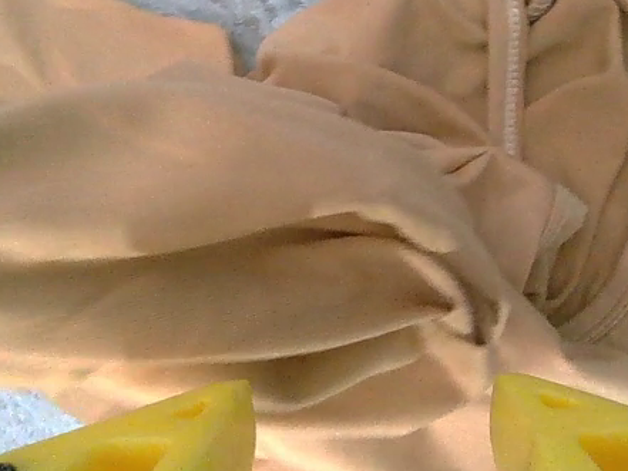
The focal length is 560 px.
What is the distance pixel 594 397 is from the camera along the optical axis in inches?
3.10

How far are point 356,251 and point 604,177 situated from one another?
4.47 inches

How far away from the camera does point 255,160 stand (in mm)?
112

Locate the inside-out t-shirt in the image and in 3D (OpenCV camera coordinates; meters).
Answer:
(265, 180), at (-0.009, -0.011, 0.112)

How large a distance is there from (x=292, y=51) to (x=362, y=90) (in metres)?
0.036

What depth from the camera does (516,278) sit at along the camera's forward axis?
176 millimetres

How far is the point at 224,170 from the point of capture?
0.362 ft

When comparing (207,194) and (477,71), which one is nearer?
(207,194)

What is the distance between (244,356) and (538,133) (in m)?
0.143

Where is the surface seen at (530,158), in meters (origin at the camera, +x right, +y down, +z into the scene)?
(0.081, -0.029, 0.199)

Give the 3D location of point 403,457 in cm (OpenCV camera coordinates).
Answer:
(2.8, 6.8, 17.4)

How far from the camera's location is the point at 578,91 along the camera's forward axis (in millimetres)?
188

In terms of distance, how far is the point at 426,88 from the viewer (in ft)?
0.643

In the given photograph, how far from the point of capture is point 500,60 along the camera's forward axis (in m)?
0.194

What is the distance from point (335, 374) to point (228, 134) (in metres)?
0.058

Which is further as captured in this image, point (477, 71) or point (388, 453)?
point (477, 71)

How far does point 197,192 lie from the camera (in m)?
0.108

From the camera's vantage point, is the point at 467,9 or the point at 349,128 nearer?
the point at 349,128
